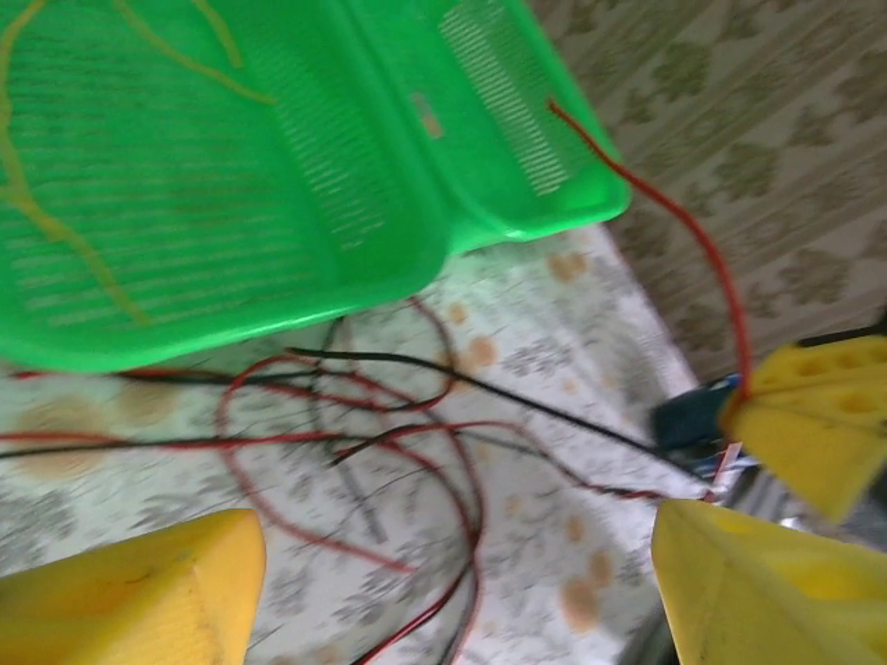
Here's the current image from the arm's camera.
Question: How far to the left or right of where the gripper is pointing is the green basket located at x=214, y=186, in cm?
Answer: The sideways correction needed to align the end effector with the green basket located at x=214, y=186 is 16.4 centimeters to the left.

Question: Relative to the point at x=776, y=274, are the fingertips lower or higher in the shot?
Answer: The fingertips are lower in the shot.

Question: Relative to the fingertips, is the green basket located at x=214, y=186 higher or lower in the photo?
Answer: The green basket located at x=214, y=186 is higher in the photo.

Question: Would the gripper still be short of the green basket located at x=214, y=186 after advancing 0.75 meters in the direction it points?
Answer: no

